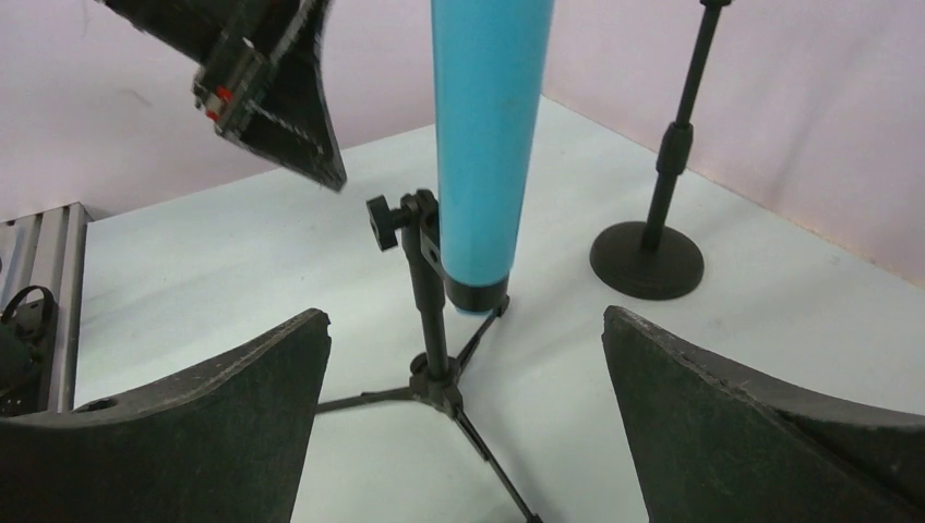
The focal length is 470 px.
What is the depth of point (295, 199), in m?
0.603
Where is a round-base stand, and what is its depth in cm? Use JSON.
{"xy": [653, 275], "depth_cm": 44.8}
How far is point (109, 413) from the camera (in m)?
0.067
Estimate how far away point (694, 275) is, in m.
0.447
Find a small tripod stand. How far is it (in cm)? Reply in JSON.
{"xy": [432, 389], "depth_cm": 33.5}
